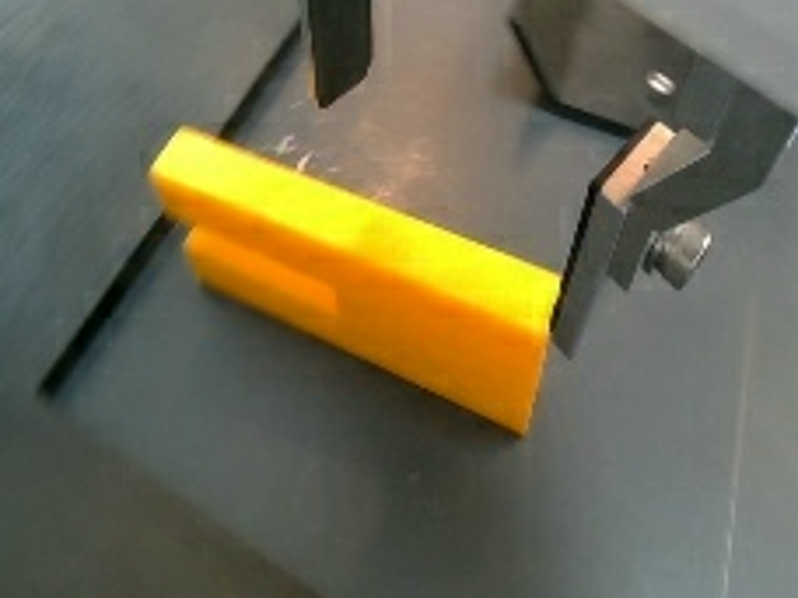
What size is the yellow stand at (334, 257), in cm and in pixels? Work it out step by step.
Real size ≈ 14.8 cm
Opposite edges: (151, 170), (540, 355)
Size in pixels = √((540 - 151)² + (355 - 170)²) = 431 px
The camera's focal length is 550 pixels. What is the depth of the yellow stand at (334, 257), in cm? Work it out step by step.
Depth = focal length × real size / size in pixels = 550 × 14.8 / 431 = 18.9 cm
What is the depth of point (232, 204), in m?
0.194
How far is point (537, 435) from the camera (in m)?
0.205
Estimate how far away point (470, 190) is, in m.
0.261
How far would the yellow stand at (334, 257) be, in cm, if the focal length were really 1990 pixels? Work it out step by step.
Depth = focal length × real size / size in pixels = 1990 × 14.8 / 431 = 68.3 cm
